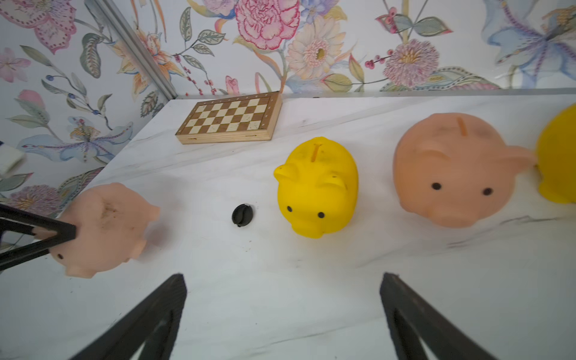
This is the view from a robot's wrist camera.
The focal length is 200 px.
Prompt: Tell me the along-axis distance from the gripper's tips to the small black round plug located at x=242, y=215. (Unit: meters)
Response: 0.20 m

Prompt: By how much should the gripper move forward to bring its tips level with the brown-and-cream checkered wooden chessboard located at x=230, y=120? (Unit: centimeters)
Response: 39 cm

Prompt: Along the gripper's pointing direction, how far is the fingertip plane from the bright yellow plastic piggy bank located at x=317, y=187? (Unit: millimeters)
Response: 120 mm

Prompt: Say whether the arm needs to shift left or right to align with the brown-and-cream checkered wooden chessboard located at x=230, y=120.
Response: Left

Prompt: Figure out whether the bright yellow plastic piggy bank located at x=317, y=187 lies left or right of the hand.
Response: Right

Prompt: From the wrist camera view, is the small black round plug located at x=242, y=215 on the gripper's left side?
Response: Yes

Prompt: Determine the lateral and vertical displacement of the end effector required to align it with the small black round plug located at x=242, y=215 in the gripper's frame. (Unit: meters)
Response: Left: 0.07 m and down: 0.12 m

